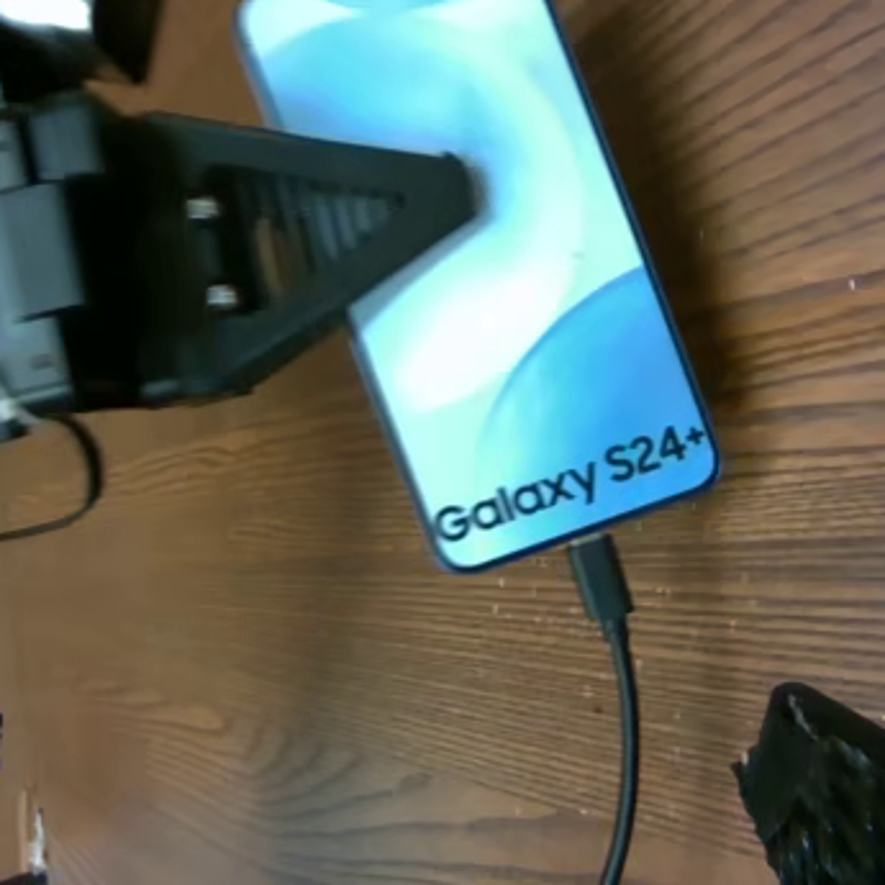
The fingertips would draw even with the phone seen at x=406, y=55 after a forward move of 149mm.
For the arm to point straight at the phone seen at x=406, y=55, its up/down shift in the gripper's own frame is 68mm up.
